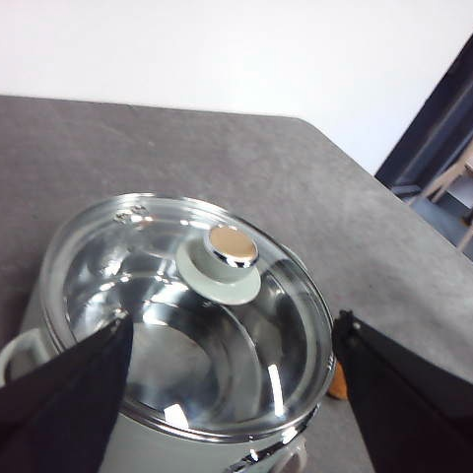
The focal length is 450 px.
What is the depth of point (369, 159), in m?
1.604
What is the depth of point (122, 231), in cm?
39.9
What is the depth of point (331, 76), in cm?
115.2
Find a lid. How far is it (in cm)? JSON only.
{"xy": [233, 350], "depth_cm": 45.7}
